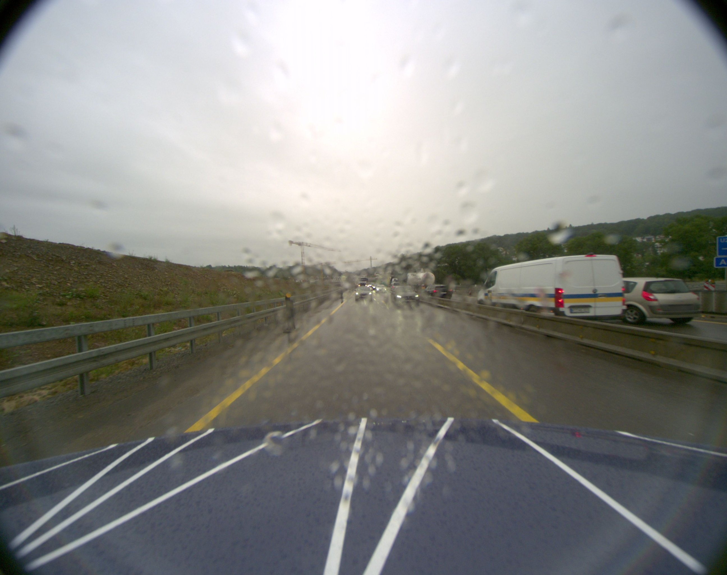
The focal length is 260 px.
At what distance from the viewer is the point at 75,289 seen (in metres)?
10.5

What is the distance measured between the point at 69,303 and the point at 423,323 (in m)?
13.6

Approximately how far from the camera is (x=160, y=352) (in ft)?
17.3

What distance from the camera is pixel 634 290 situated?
257 inches

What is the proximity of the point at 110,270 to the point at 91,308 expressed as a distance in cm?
459

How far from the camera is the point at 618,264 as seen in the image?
6.57m

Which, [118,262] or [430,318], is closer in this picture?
[430,318]

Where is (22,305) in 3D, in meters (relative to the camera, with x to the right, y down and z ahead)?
(-10.85, 0.48, 8.10)

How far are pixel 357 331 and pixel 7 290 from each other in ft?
38.8

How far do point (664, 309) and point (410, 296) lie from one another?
13708 millimetres

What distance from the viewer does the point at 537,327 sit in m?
7.62

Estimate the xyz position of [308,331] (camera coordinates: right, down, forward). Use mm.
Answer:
(-2241, 1617, 10108)

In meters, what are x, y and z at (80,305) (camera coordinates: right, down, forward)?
(-10.55, 0.56, 9.46)

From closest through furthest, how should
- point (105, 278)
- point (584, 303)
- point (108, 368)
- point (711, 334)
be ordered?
point (108, 368), point (584, 303), point (711, 334), point (105, 278)

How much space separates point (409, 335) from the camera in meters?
8.65

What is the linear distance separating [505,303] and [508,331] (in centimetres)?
167

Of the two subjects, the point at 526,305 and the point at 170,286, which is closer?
the point at 526,305

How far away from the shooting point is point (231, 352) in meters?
7.34

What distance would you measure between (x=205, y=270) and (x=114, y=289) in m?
11.9

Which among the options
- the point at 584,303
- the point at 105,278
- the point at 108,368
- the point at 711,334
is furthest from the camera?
the point at 105,278

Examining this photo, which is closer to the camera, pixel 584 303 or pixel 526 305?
pixel 584 303

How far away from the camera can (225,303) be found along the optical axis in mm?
17932

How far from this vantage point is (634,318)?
6562 millimetres
